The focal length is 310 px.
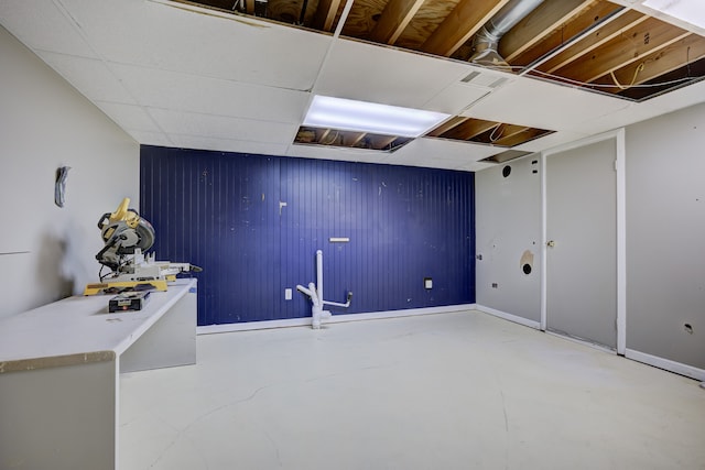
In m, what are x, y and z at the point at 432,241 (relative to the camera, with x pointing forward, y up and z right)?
(4.82, -0.10, 1.24)

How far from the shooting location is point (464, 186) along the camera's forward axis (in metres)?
5.02

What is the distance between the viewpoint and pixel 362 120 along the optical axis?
2920 mm

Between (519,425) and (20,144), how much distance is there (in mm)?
3347

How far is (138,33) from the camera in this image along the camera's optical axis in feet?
5.49

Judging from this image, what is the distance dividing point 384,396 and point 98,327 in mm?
1782

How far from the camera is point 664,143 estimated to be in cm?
275

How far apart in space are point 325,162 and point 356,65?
2329 millimetres

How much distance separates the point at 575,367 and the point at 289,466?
262 centimetres

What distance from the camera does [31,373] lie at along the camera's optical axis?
1004 millimetres

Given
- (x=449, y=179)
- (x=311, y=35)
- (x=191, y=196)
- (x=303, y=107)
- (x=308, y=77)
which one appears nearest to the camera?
(x=311, y=35)

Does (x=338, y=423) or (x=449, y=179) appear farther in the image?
(x=449, y=179)

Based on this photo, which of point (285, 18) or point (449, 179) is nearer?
point (285, 18)

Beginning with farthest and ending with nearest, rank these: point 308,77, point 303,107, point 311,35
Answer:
point 303,107
point 308,77
point 311,35

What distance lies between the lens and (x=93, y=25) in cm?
161

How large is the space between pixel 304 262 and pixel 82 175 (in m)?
2.44

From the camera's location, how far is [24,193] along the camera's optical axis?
5.86 ft

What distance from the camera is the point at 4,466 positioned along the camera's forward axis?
3.21ft

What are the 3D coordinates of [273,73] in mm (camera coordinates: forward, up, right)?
(2059, 1077, -524)

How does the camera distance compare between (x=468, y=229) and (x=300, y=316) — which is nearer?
(x=300, y=316)

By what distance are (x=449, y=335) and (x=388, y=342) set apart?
2.66 feet

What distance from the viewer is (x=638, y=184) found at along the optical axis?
2930 mm

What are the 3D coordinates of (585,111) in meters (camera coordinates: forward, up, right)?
(2.70, 1.07, 2.03)
